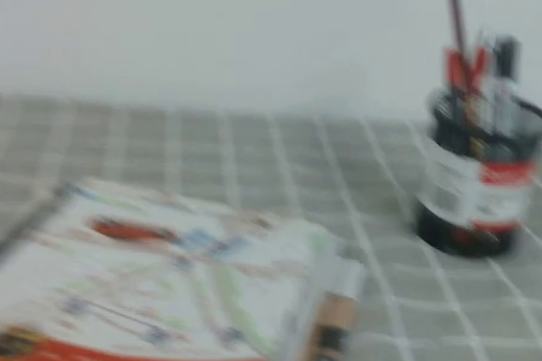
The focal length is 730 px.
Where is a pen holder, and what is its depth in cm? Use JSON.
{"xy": [478, 170], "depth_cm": 53.1}
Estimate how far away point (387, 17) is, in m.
0.72
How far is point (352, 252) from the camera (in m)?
0.56
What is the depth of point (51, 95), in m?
0.73
